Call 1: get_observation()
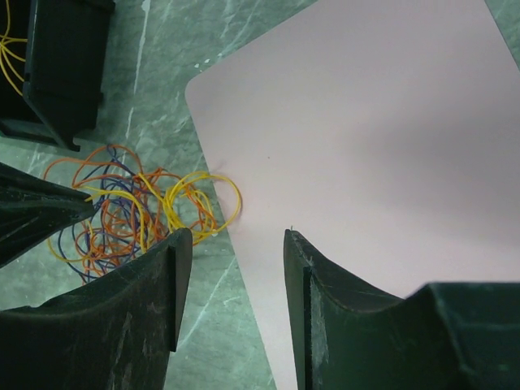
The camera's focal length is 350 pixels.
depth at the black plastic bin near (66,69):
31.3 cm
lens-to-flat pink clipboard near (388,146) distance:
23.7 cm
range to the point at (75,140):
37.2 cm
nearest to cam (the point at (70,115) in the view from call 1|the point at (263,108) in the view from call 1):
The point at (263,108) in the view from call 1
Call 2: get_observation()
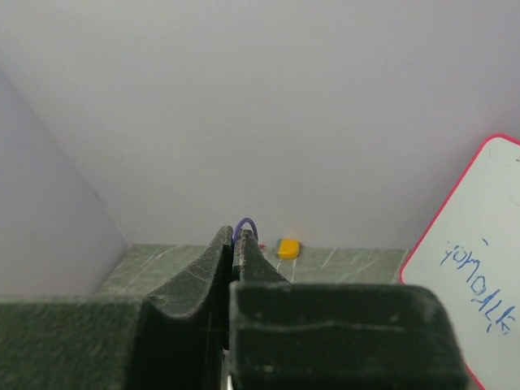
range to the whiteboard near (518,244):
47.1 cm
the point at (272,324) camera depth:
3.2 cm
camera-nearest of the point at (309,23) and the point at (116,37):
The point at (309,23)
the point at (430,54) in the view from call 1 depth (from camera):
22.6 cm
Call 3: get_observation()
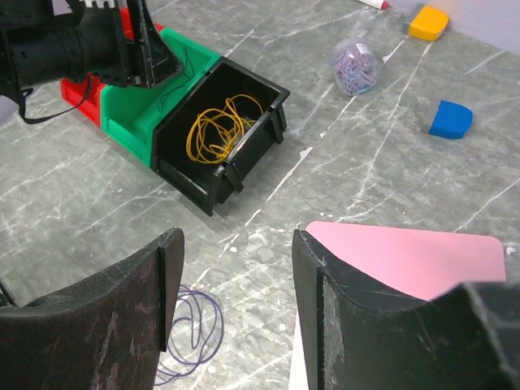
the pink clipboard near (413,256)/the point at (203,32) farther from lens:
The point at (203,32)
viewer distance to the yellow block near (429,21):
50.9 cm
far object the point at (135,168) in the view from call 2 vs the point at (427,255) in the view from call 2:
The point at (135,168) in the view from call 2
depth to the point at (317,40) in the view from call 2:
53.7 cm
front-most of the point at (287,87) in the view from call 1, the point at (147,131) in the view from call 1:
The point at (287,87) in the view from call 1
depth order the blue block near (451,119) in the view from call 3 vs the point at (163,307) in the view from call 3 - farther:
The blue block near (451,119) in the view from call 3
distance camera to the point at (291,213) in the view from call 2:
78.9 cm
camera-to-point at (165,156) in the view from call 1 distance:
31.9 cm
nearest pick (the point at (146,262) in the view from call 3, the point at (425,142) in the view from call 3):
The point at (146,262) in the view from call 3
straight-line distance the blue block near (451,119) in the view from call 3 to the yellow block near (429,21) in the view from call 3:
16.9 cm
